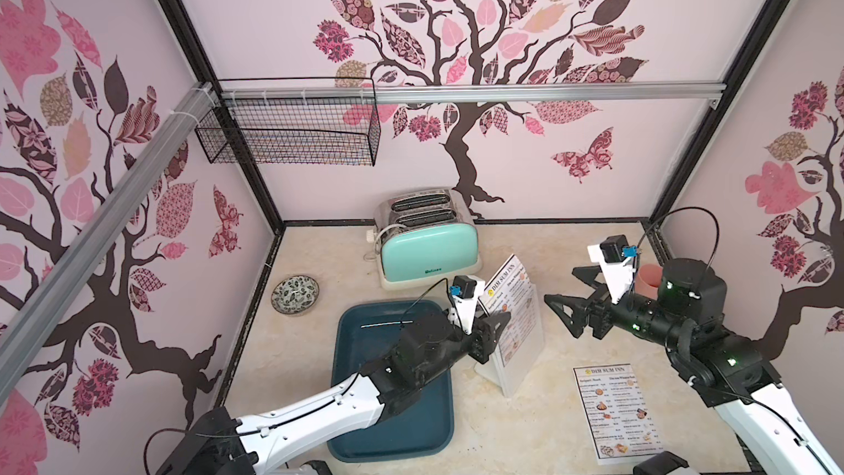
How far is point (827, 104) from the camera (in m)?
0.72
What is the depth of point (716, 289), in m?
0.47
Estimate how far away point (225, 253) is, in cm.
100.1
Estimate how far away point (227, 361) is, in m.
1.00
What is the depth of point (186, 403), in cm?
84.6
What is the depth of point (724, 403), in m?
0.46
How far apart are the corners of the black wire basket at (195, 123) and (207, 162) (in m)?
0.08
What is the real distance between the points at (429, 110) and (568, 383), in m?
0.74
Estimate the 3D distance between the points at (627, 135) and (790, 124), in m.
0.36
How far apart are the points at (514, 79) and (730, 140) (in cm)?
55.4
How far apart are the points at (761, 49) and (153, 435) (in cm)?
125.3
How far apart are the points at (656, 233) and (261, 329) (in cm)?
118.9
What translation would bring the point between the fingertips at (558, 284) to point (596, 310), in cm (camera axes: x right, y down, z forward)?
2.7, 3.0, -9.7
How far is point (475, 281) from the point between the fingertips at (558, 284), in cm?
14.0
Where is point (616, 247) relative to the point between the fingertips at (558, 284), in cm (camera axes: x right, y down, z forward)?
4.5, -5.8, -12.3
